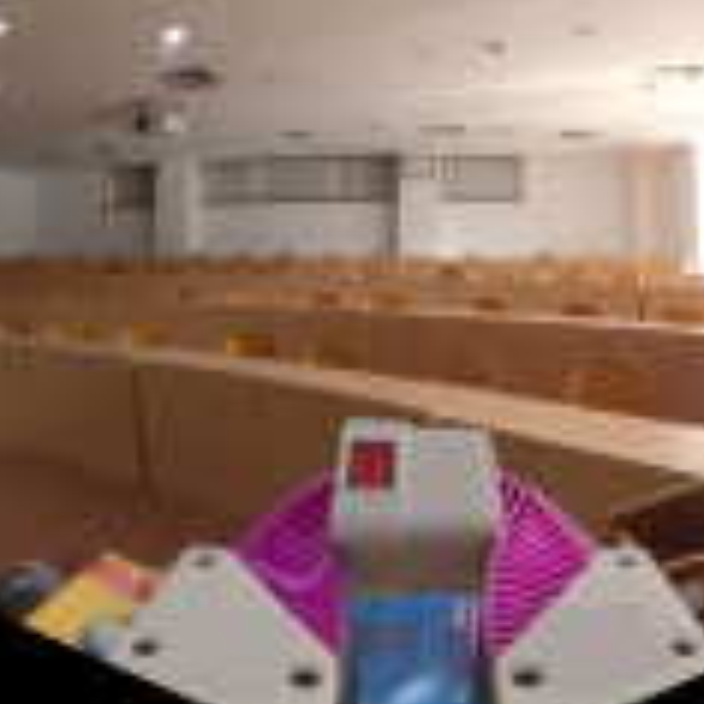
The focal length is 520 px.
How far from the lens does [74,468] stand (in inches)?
110.17

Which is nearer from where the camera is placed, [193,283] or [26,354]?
[26,354]

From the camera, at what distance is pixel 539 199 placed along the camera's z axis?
6552 mm

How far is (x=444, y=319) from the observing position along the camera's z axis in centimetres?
305.3

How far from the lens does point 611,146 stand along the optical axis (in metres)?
5.708

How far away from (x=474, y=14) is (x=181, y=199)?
5.670 m

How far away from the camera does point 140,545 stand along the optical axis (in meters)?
2.114

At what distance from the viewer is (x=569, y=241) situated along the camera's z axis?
21.509ft

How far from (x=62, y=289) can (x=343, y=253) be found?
3.779 m

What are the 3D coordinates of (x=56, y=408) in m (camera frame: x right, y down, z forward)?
(-1.758, 0.397, 2.722)

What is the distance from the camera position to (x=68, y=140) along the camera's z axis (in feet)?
15.524

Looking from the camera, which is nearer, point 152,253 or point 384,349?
point 384,349

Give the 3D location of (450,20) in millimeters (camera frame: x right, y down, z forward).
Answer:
(463, -1658, 2219)

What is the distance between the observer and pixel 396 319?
3.203 m

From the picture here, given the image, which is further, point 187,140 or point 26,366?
point 187,140

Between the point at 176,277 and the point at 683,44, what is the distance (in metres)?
4.663

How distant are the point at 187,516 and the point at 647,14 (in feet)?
11.127

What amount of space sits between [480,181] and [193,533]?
595.1cm

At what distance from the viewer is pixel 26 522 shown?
2121 millimetres

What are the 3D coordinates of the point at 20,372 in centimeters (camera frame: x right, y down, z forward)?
(-203.8, 21.1, 271.3)

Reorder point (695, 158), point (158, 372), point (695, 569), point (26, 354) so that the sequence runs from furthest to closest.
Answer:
point (695, 158) → point (26, 354) → point (158, 372) → point (695, 569)

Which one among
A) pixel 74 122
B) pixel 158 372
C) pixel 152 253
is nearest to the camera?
pixel 158 372

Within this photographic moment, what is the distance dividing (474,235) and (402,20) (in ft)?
15.530
